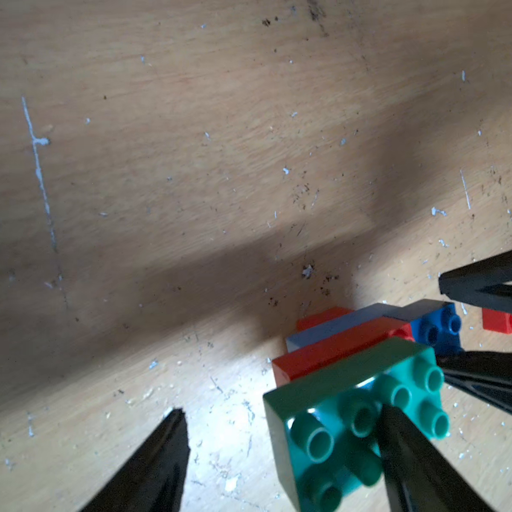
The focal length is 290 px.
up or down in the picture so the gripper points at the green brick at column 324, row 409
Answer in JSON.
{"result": "up"}

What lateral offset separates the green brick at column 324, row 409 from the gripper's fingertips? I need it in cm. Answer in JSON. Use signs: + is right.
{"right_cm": 1.4}

